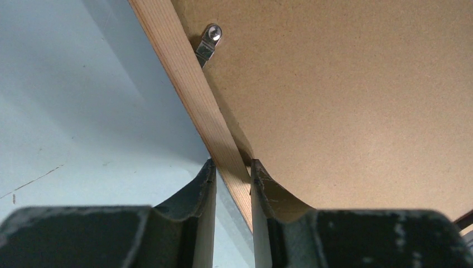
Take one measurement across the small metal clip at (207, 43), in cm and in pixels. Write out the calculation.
Actual size ≈ 1.9 cm
Endpoints: (198, 61), (217, 25)
Size in the image = sqrt((217 - 198)^2 + (61 - 25)^2) = 41 px
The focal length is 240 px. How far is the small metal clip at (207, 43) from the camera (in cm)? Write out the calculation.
Depth = focal length * actual size / size in the image = 240 * 1.9 / 41 = 11.1 cm
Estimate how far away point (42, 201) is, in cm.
13.0
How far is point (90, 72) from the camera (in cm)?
11.1
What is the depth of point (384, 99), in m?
0.165
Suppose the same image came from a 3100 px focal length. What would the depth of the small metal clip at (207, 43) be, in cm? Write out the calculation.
Depth = focal length * actual size / size in the image = 3100 * 1.9 / 41 = 143.7 cm
